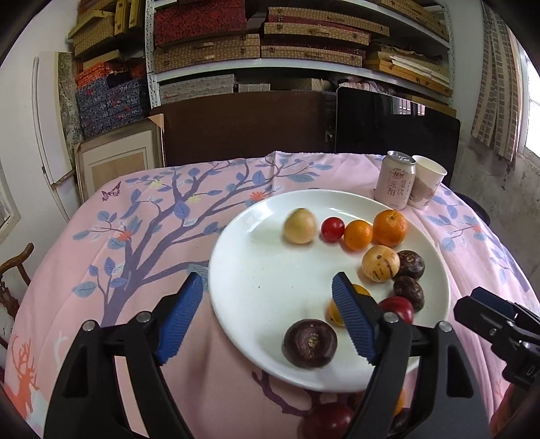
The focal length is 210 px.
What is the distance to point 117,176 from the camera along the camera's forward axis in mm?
906

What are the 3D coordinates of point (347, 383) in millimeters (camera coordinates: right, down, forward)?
(54, 108, 100)

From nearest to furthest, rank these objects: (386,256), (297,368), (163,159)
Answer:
(297,368), (386,256), (163,159)

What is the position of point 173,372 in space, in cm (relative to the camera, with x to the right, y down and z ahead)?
(-7.9, 12.8, 12.9)

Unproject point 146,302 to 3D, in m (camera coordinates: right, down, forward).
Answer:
(-0.129, 0.086, 0.183)

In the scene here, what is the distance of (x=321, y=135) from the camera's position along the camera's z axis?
981 millimetres

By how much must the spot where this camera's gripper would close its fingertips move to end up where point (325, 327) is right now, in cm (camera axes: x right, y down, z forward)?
(4.6, 4.7, 1.1)

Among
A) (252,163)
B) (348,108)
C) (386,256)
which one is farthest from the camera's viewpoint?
(348,108)

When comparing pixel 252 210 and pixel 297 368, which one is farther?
pixel 252 210

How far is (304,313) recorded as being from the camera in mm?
177

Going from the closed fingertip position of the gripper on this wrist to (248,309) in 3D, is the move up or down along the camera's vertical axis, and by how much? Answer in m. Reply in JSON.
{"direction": "down", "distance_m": 0.043}

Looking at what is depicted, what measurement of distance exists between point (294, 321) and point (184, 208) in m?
0.24

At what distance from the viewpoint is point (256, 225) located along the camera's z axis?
0.827ft

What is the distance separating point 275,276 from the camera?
211mm

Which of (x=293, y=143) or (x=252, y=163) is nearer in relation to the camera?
(x=252, y=163)

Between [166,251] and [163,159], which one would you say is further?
[163,159]

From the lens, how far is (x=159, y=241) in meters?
0.26

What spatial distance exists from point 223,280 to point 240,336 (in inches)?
2.33

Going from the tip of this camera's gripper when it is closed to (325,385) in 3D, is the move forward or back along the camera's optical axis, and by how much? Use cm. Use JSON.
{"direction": "back", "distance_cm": 3.2}

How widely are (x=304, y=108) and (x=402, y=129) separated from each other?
0.56 m

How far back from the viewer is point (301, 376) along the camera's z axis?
0.11 meters

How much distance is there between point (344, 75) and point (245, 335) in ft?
4.10

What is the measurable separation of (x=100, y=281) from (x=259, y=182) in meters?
0.31

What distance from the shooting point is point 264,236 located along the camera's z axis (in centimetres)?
25.0

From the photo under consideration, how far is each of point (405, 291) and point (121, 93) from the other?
140.5 cm

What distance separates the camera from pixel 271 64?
2.587ft

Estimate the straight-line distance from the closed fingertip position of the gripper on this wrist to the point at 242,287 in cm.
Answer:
7.3
